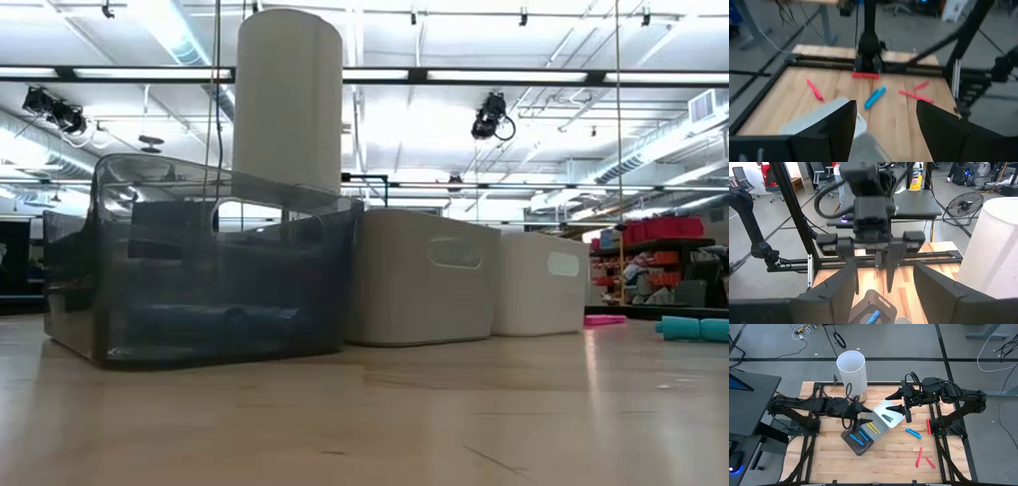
Checking: how far is the loose blue marker seen at x=874, y=98 from my camera right now? Tell me briefly. Answer: About 0.547 metres from the camera.
Could you check which is nearer to the camera, the spot at x=770, y=10 or the spot at x=960, y=92? Tell me briefly. Answer: The spot at x=960, y=92 is nearer.
Camera distance of the spot at x=1002, y=42? Tell me briefly. Answer: 2.851 metres or so.
What's the depth to the spot at x=768, y=96? Tell me briefly. Answer: It's 0.540 metres away.
